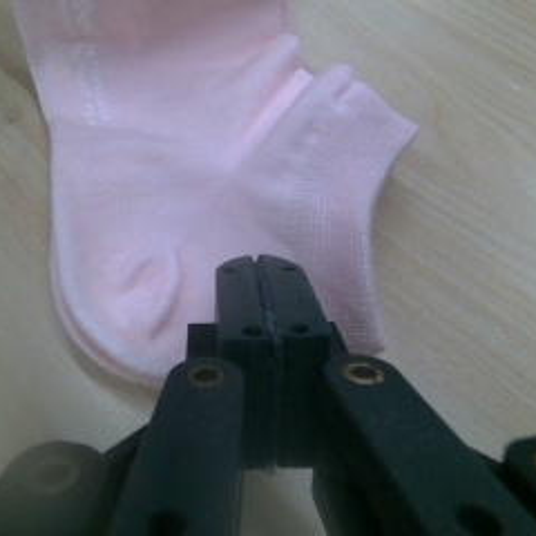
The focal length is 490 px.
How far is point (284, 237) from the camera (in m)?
0.109
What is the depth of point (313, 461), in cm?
7.8
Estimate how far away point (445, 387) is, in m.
0.110
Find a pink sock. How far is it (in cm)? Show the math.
Pixel: (222, 155)
Edges: (55, 195), (401, 148)
Apparent size = sqrt((401 - 55)^2 + (195 - 148)^2) = 349 px
Real size: about 8.6 cm
Distance = focal length * real size / apparent size = 490 * 8.6 / 349 = 12.1 cm
